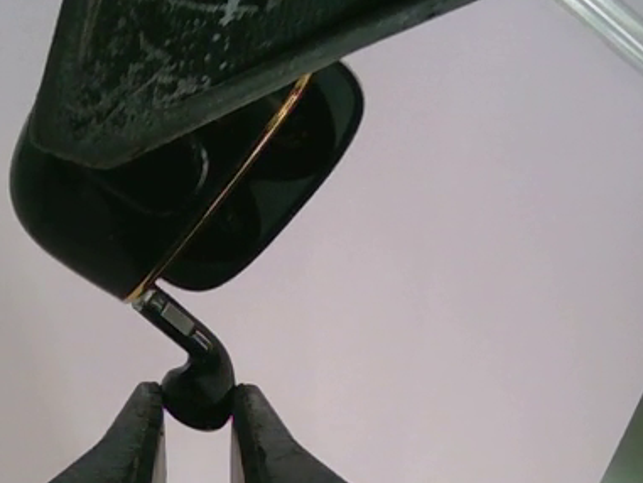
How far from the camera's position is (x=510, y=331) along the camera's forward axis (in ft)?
2.808

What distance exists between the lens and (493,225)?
0.852 m

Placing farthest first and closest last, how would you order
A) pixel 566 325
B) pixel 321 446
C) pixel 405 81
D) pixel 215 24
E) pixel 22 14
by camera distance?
pixel 566 325
pixel 405 81
pixel 321 446
pixel 22 14
pixel 215 24

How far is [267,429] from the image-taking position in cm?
10.8

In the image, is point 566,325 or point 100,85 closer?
point 100,85

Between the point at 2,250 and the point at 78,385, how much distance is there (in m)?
0.150

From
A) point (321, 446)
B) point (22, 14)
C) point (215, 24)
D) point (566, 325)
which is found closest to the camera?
point (215, 24)

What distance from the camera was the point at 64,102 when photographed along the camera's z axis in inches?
3.82

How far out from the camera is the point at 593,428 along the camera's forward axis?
0.899 metres

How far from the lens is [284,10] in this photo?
9.5 centimetres

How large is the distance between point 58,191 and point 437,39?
30.10 inches

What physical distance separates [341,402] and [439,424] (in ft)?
0.400

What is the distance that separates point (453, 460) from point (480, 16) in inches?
19.22

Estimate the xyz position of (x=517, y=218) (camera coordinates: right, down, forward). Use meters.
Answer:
(0.214, -0.023, 0.866)

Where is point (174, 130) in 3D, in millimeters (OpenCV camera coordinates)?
(-21, -15, 101)

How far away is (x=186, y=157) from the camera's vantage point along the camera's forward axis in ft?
0.362

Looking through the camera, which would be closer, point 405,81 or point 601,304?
point 405,81

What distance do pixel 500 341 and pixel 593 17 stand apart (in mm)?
387

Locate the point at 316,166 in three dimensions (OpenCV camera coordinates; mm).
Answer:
(-2, -14, 139)

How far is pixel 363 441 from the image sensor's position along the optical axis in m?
0.773

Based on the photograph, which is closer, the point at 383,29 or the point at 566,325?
the point at 383,29

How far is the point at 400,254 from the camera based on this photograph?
31.53 inches

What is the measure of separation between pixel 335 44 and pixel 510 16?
831 millimetres
